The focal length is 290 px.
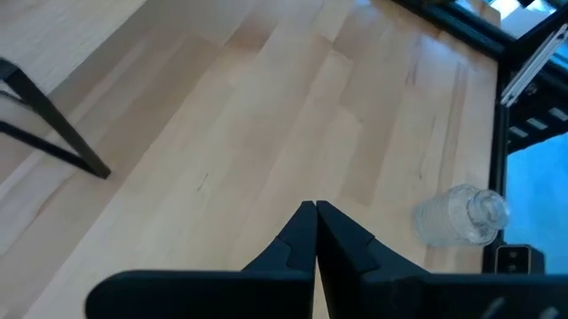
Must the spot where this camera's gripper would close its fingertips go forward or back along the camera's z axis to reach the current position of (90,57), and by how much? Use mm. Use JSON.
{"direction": "forward", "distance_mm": 92}

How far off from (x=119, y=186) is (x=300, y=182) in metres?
0.208

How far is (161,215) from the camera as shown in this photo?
310 mm

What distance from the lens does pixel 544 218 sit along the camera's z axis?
62.56 inches

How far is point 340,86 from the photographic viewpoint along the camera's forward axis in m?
0.448

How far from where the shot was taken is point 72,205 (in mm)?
290

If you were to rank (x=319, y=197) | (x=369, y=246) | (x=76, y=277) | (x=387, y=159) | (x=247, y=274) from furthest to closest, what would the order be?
(x=387, y=159) → (x=319, y=197) → (x=76, y=277) → (x=369, y=246) → (x=247, y=274)

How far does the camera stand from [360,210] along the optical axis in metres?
0.379

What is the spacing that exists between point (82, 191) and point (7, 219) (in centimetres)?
6.3

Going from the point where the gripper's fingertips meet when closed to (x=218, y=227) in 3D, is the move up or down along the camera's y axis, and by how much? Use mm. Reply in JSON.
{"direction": "down", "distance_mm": 54}

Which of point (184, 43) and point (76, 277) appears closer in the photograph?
point (76, 277)

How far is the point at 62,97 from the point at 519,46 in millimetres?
763

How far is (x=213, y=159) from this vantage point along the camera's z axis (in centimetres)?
34.9

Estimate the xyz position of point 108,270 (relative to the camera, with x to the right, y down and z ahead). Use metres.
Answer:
(-0.174, 0.106, 0.278)

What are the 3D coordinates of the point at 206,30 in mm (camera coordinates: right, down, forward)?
(-117, -193, 416)

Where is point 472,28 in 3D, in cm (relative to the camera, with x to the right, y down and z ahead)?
(38.5, -27.7, 58.7)

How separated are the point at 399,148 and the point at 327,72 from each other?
6.39 inches

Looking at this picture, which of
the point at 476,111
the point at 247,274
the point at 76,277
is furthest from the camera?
the point at 476,111

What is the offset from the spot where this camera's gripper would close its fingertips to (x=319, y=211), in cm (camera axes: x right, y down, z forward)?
(0.1, -0.3, -1.4)

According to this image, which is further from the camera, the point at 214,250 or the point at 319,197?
the point at 319,197

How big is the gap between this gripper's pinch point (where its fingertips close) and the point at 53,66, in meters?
0.201

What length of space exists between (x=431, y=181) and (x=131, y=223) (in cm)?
40.5

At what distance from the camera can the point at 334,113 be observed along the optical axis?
0.425 m

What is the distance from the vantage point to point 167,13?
1.339 ft

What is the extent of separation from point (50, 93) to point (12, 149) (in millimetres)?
174

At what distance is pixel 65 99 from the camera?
0.326 meters

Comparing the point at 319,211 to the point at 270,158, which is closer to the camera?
the point at 319,211
